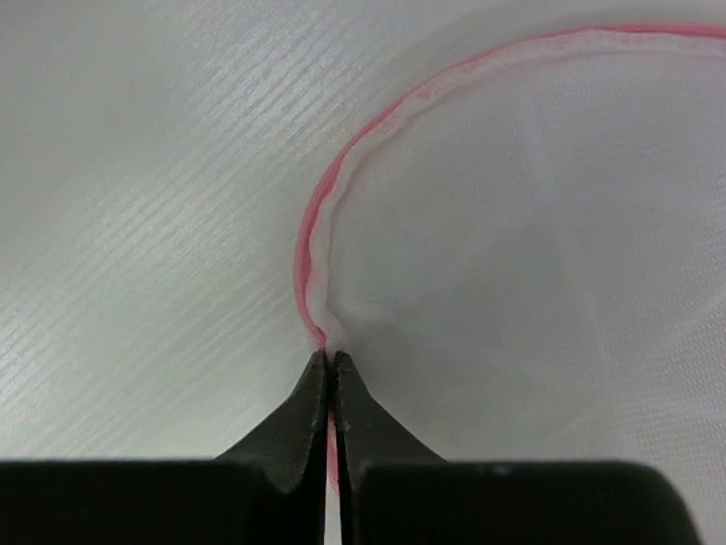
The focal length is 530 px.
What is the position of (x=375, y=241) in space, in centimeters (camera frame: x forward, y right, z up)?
(14.2, 0.3, 0.8)

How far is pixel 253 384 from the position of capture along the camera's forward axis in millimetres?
151

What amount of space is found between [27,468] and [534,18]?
139mm

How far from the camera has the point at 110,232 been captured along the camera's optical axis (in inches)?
5.69

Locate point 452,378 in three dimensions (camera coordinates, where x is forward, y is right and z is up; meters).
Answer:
(0.149, 0.025, -0.030)

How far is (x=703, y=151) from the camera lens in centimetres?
13.6

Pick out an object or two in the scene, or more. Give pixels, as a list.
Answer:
- mesh (555,238)

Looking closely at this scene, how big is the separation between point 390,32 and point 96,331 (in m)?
0.116

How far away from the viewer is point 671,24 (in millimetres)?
131

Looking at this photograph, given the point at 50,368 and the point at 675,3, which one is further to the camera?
the point at 50,368

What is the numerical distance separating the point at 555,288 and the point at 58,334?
14.3cm

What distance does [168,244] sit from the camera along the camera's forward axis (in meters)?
0.145

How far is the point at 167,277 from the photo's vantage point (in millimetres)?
147

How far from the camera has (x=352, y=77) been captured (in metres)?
0.135

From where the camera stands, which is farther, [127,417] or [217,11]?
[127,417]

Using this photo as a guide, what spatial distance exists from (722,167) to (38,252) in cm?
18.5

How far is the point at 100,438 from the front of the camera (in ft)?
0.514
